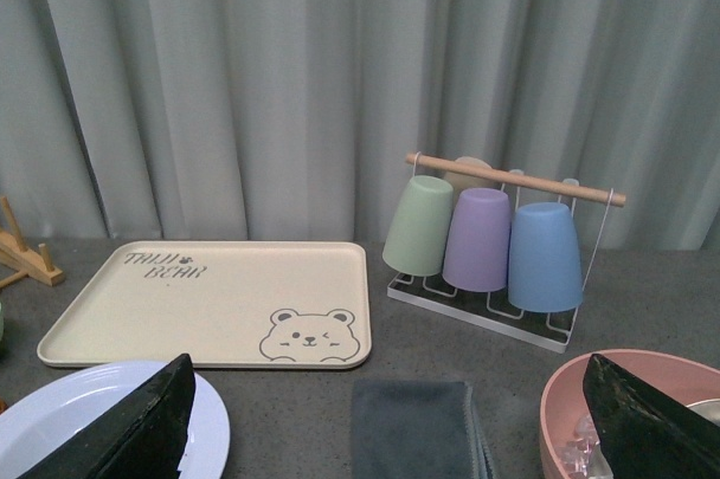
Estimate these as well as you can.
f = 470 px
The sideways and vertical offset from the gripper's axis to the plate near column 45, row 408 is 0.28 metres to the left and 0.26 metres down.
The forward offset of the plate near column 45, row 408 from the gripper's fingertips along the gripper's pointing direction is 0.23 metres.
